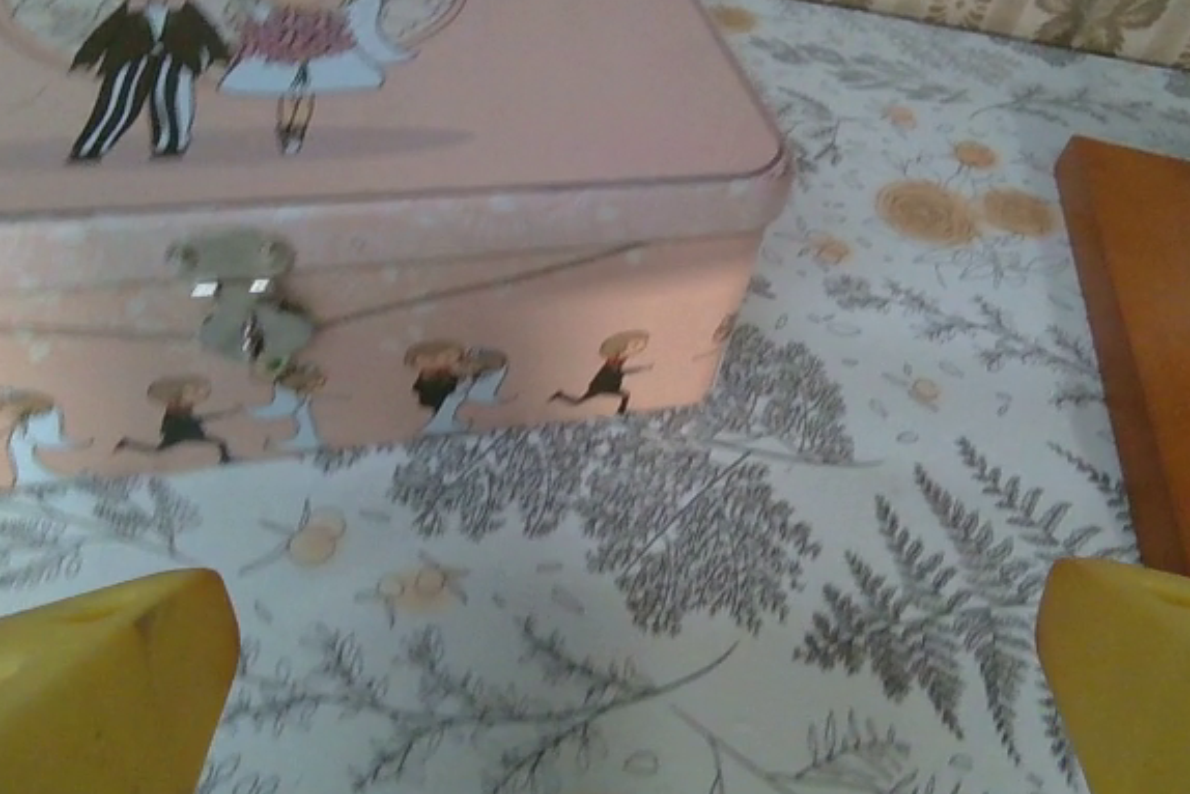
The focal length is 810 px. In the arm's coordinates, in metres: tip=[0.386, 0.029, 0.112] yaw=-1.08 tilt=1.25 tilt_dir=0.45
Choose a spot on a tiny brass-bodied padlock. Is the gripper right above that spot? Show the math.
Tiny brass-bodied padlock: at (256, 328)
Spot straight below the gripper: below the picture
Gap right in the picture: about -0.074 m
Gap up in the picture: about 0.076 m
Picture right, in the arm's axes = (cos(yaw), sin(yaw)) = (cos(-1.08), sin(-1.08)) = (0.471, -0.882)
Picture up, in the arm's axes = (-sin(yaw), cos(yaw)) = (0.882, 0.471)
Move = gap right * picture right + gap up * picture up = -0.074 * (0.471, -0.882) + 0.076 * (0.882, 0.471) = (0.032, 0.101) m
Goal = tip + move = (0.386, 0.029) + (0.032, 0.101) = (0.418, 0.130) m
Distance to move = sqrt(0.032^2 + 0.101^2) = 0.106 m
Lined up (within 0.02 m)? 0.106 >= 0.02, so no
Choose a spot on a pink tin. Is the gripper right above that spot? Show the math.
Pink tin: at (361, 158)
Spot straight below the gripper: below the picture
Gap right in the picture: about -0.055 m
Gap up in the picture: about 0.099 m
Picture right, in the arm's axes = (cos(yaw), sin(yaw)) = (cos(-1.08), sin(-1.08)) = (0.471, -0.882)
Picture up, in the arm's axes = (-sin(yaw), cos(yaw)) = (0.882, 0.471)
Move = gap right * picture right + gap up * picture up = -0.055 * (0.471, -0.882) + 0.099 * (0.882, 0.471) = (0.061, 0.095) m
Goal = tip + move = (0.386, 0.029) + (0.061, 0.095) = (0.447, 0.124) m
Distance to move = sqrt(0.061^2 + 0.095^2) = 0.113 m
Lined up (within 0.02 m)? 0.113 >= 0.02, so no
